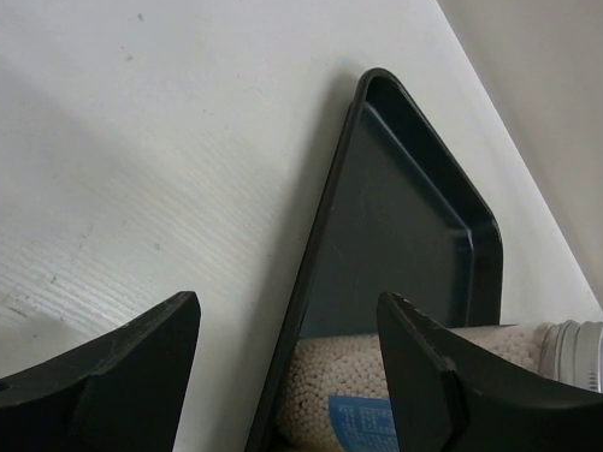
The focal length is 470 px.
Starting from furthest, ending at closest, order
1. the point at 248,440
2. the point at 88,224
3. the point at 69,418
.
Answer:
the point at 248,440
the point at 88,224
the point at 69,418

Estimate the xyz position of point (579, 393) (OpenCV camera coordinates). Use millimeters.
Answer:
(41, 25, 67)

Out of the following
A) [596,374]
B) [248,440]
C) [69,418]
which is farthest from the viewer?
[248,440]

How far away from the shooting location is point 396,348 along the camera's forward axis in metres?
0.117

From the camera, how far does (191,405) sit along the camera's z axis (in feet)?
0.669

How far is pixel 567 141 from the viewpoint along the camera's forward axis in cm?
63.3

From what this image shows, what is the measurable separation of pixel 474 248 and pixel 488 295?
0.051 meters

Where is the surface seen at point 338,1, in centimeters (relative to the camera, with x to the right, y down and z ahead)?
(2.8, -17.1, 36.5)

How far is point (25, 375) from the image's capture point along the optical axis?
0.269ft

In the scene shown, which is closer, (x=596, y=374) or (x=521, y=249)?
(x=596, y=374)

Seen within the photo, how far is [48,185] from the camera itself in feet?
0.587

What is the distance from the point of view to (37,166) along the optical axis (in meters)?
0.177

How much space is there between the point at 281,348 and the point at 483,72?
0.495 metres

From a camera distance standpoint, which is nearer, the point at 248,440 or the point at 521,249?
the point at 248,440

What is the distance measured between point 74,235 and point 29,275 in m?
0.023

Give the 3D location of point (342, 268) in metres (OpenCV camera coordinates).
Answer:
(0.026, 0.028, 0.301)

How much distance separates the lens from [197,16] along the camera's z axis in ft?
0.833

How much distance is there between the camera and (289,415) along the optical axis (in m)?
0.223

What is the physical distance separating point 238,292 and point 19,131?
4.63 inches

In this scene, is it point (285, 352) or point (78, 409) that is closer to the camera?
point (78, 409)

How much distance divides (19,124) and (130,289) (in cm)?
7.5

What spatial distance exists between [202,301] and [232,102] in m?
0.111

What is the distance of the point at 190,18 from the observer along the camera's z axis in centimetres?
25.0
